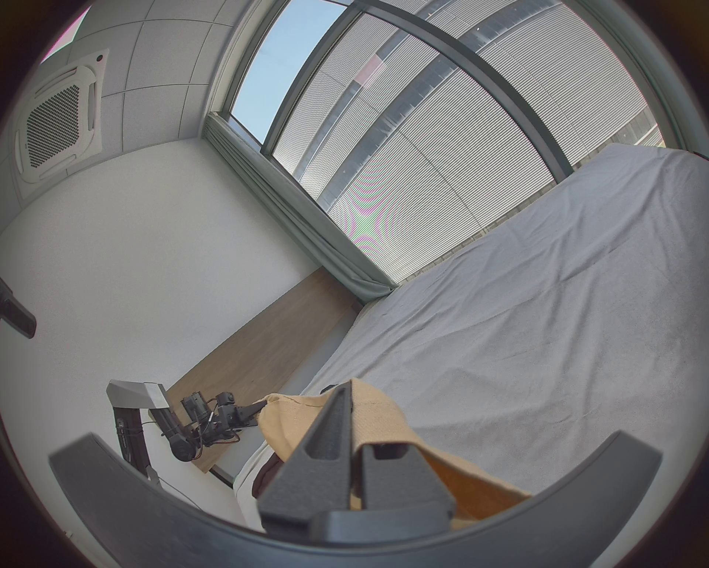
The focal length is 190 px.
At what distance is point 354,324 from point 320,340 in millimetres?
264

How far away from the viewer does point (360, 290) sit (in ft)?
4.57

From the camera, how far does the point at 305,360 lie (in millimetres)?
1081

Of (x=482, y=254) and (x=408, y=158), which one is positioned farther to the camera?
(x=408, y=158)

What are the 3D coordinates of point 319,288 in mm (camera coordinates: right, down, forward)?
(-254, 31, 1410)

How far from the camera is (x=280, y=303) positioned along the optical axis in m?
1.18

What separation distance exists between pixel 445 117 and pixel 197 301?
1.74m

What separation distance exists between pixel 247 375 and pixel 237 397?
125 millimetres

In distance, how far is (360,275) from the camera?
139.0 centimetres

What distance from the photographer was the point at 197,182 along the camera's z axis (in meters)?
1.22

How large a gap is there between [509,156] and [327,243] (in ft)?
4.22

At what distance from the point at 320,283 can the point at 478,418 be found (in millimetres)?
1299

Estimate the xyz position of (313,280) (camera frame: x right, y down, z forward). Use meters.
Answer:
(-0.303, -0.027, 1.414)

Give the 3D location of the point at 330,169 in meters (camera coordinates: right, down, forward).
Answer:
(-0.170, -0.817, 1.233)

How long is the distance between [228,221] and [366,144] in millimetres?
1136

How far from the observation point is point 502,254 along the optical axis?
60.4cm

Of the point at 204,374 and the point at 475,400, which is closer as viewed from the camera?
the point at 475,400

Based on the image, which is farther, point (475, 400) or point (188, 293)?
point (188, 293)

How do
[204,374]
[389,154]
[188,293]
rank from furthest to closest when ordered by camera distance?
[389,154] → [188,293] → [204,374]

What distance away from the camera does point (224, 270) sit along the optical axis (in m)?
1.09

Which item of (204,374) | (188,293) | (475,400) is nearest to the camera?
(475,400)

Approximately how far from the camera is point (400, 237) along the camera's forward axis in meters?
1.25

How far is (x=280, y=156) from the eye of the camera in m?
1.38
